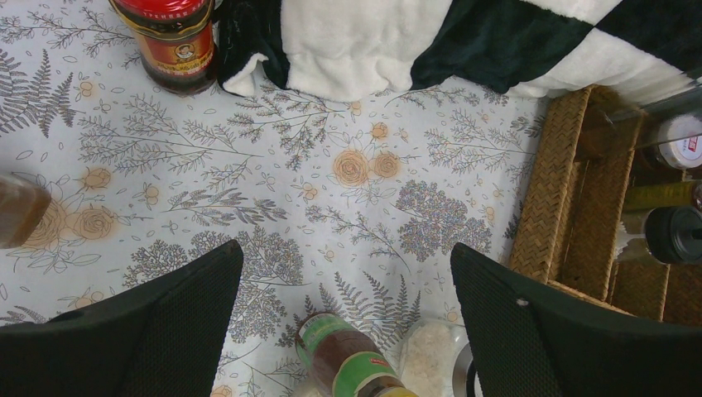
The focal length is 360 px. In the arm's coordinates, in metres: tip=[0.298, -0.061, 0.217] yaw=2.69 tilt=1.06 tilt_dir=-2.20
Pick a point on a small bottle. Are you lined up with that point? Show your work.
Small bottle: pixel (25, 198)
Spot straight below the gripper: (284, 253)
Gap right in the image: about -0.195 m
Gap up in the image: about 0.036 m
Image right, in the arm's axes = (cos(yaw), sin(yaw)) = (cos(2.69), sin(2.69)) = (-0.900, 0.436)
Image up, in the arm's axes = (-sin(yaw), cos(yaw)) = (-0.436, -0.900)
Move = gap right * image right + gap up * image up = -0.195 * (-0.900, 0.436) + 0.036 * (-0.436, -0.900) = (0.160, -0.117) m
Goal = tip + move = (0.298, -0.061) + (0.160, -0.117) = (0.458, -0.178) m
Length of the move = sqrt(0.160^2 + (-0.117)^2) = 0.198 m
Lined up (within 0.02 m)? 0.198 >= 0.02, so no
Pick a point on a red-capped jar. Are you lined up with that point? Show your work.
Red-capped jar: pixel (169, 24)
Spot straight below the gripper: (284, 253)
Gap right in the image: about -0.094 m
Gap up in the image: about 0.143 m
Image right, in the arm's axes = (cos(yaw), sin(yaw)) = (cos(2.69), sin(2.69)) = (-0.900, 0.436)
Image up, in the arm's axes = (-sin(yaw), cos(yaw)) = (-0.436, -0.900)
Move = gap right * image right + gap up * image up = -0.094 * (-0.900, 0.436) + 0.143 * (-0.436, -0.900) = (0.022, -0.170) m
Goal = tip + move = (0.298, -0.061) + (0.022, -0.170) = (0.320, -0.231) m
Length of the move = sqrt(0.022^2 + (-0.170)^2) = 0.171 m
Lined up (within 0.02 m)? 0.171 >= 0.02, so no
